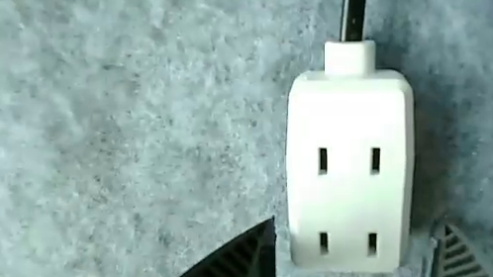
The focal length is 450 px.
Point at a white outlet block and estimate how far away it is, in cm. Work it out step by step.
Position in the image: (350, 172)
Edges: (349, 43), (349, 270)
Apparent span = 270 − 43 = 227 px
Physical span ≈ 5.6 cm
Depth = focal length × physical span / apparent span = 450 × 5.6 / 227 = 11.1 cm
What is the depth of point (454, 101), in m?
0.112
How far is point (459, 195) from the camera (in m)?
0.120
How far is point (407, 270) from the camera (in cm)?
13.2
